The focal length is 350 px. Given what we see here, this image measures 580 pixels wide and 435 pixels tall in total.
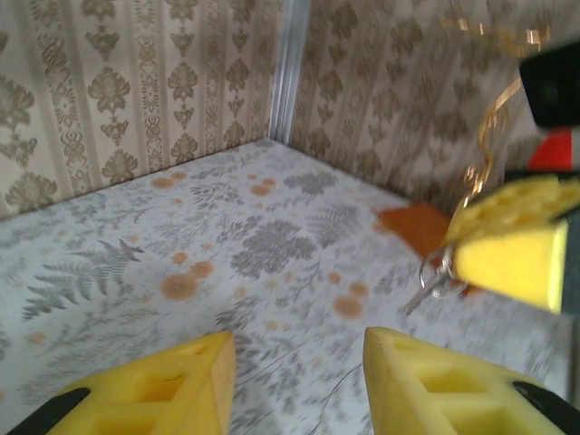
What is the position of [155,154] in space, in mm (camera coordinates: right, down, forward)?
(-265, -122, 677)

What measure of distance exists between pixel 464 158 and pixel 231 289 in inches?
20.45

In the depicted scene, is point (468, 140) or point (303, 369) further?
point (468, 140)

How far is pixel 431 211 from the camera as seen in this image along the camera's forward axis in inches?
26.91

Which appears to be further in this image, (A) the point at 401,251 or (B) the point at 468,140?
(B) the point at 468,140

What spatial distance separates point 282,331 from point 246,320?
0.150 ft

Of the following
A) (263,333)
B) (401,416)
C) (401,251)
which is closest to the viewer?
(401,416)

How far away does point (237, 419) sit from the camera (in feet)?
1.07

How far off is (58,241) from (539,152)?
0.64m

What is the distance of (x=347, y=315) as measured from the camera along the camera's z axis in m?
0.46

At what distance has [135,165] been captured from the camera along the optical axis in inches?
25.65

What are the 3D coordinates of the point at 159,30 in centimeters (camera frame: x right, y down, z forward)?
(-22.0, -30.8, 57.5)

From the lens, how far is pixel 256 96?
2.728 ft

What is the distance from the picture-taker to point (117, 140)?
1.972ft

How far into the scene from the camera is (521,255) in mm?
129

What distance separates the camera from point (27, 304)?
0.40 meters

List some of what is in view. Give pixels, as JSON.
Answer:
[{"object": "key", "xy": [434, 284]}]

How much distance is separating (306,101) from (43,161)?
0.57m
